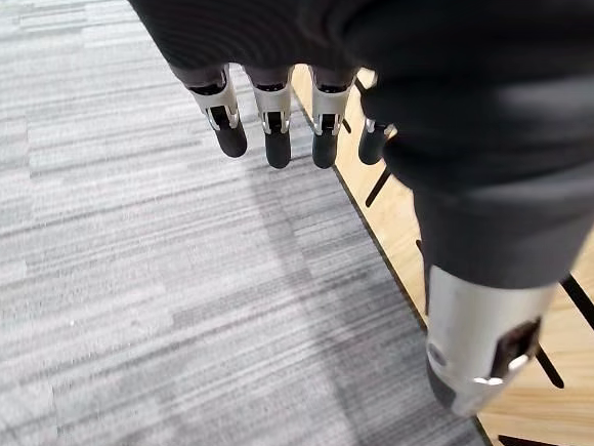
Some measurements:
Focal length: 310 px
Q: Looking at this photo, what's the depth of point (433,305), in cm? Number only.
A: 7
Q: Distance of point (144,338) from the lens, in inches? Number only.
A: 20
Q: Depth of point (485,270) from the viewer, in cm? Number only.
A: 6
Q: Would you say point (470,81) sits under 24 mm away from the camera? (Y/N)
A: N
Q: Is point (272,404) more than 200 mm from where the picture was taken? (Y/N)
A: Y
